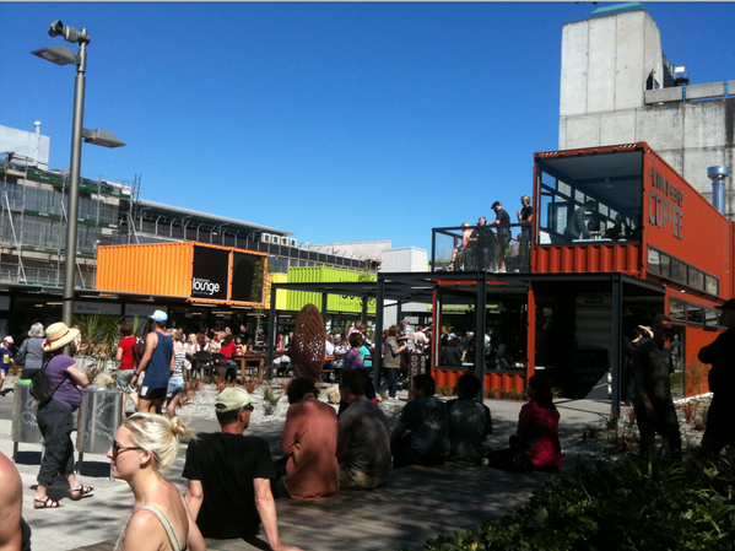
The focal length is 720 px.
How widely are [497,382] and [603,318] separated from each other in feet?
9.90

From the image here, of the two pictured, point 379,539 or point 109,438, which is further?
point 109,438

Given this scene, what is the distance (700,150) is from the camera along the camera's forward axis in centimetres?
3198

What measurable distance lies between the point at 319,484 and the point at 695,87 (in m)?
32.2

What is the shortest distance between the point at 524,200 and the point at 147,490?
1561 centimetres

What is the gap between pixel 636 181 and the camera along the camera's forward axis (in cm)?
1585

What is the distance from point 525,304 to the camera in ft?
58.7

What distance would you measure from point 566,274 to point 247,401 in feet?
37.3

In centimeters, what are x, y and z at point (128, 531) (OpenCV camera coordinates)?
(-86, 92, 258)

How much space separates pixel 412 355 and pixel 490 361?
1.91 m

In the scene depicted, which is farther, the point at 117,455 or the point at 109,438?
the point at 109,438

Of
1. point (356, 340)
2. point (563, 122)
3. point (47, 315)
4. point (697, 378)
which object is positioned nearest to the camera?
point (356, 340)

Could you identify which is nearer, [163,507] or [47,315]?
[163,507]

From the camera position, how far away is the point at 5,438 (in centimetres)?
970

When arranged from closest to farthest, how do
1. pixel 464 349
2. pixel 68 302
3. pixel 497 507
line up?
pixel 497 507 → pixel 68 302 → pixel 464 349

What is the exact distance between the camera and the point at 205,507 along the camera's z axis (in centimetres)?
478

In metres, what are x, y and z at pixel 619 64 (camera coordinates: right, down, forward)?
(11.33, -9.51, 32.29)

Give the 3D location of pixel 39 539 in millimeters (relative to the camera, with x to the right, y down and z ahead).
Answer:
(-2416, 1946, 5283)

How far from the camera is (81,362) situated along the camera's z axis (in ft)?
59.4

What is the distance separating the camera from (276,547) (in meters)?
4.40

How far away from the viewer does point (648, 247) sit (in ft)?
51.4

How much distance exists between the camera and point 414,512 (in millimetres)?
6117

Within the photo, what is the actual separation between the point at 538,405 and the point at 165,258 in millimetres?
24679
